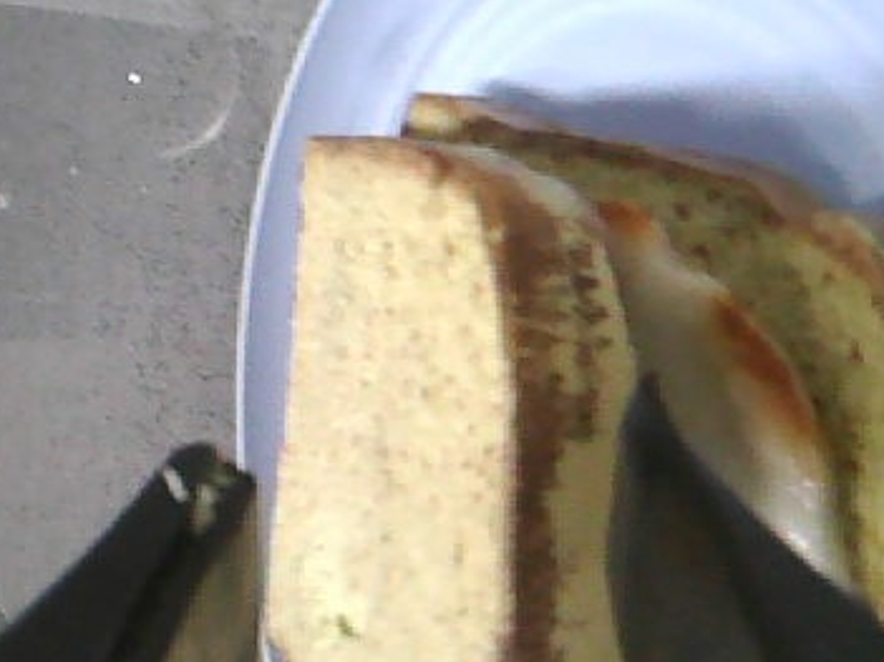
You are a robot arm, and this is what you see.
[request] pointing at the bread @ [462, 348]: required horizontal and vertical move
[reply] 0.5 centimetres to the right, 0.0 centimetres up
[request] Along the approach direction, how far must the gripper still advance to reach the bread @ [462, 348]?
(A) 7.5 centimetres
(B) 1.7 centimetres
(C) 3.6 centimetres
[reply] (C) 3.6 centimetres
